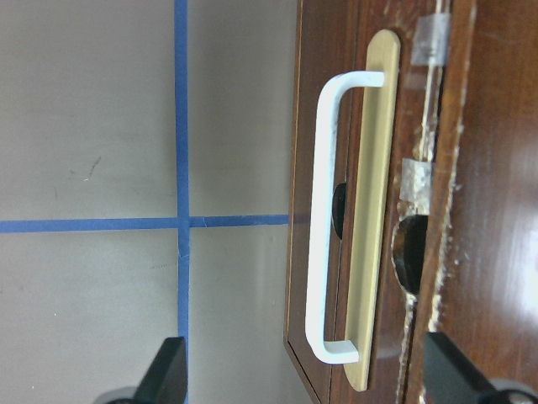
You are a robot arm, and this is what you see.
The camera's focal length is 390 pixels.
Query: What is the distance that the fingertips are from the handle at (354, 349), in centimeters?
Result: 8.9
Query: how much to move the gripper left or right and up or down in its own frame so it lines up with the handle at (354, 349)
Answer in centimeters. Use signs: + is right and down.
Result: (3.7, 3.9)
